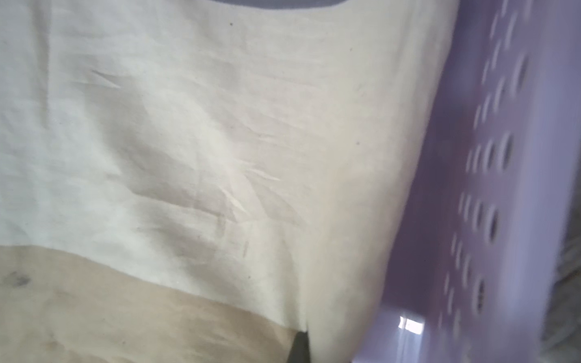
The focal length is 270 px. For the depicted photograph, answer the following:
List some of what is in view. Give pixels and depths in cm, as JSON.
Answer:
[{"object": "pillowcase", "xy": [188, 138], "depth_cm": 10.9}]

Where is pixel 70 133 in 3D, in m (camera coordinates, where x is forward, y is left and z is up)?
(0.123, 0.089, 0.018)

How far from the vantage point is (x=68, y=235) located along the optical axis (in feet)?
0.415

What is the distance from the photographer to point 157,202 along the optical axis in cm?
11.3

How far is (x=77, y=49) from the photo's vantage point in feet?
0.392

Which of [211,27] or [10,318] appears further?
[10,318]

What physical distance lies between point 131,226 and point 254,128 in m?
0.062

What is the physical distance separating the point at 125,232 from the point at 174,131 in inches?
1.71

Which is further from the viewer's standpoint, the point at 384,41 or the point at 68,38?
the point at 68,38

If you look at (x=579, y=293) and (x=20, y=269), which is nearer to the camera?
(x=579, y=293)

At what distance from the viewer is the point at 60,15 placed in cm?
12.0

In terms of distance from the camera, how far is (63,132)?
125mm

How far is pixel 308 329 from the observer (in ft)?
0.312

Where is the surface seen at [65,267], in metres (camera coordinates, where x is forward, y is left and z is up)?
(0.128, 0.096, -0.035)

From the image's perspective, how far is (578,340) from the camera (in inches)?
3.68

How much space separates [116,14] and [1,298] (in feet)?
0.399

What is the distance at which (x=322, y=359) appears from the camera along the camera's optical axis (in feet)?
0.250
